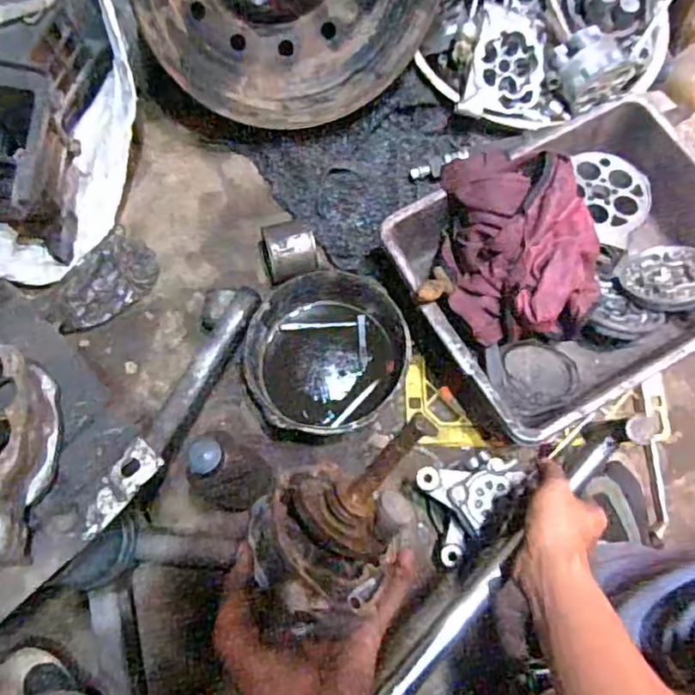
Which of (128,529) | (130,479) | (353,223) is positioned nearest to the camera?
(130,479)

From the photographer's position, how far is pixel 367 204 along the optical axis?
874mm

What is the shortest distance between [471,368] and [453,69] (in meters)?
0.457

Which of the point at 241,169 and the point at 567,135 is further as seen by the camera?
the point at 241,169

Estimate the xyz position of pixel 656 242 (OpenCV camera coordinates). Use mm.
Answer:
(407, -138, 836)

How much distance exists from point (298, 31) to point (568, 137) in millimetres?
390

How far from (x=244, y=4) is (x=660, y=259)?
63.9 centimetres

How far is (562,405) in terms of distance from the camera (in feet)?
2.520

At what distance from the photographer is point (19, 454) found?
317 millimetres

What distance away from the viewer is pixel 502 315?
72.2 cm

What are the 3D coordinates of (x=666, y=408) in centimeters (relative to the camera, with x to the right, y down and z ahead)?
(39.8, 7.7, 79.3)

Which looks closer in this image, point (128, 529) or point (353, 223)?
point (128, 529)

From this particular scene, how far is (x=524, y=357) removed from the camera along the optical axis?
80.5cm

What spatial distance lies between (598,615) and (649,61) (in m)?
0.781

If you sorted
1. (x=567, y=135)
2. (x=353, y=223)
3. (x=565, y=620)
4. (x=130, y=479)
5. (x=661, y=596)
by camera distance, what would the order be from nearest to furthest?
1. (x=130, y=479)
2. (x=565, y=620)
3. (x=661, y=596)
4. (x=567, y=135)
5. (x=353, y=223)

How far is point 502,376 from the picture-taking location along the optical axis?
766 millimetres

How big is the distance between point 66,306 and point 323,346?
0.329 m

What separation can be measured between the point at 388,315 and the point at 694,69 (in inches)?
22.45

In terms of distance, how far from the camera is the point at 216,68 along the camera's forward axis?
826mm

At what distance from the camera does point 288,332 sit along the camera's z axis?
32.00 inches

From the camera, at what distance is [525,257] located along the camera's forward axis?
2.196ft

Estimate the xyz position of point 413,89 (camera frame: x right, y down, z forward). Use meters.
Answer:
(0.092, -0.362, 0.890)
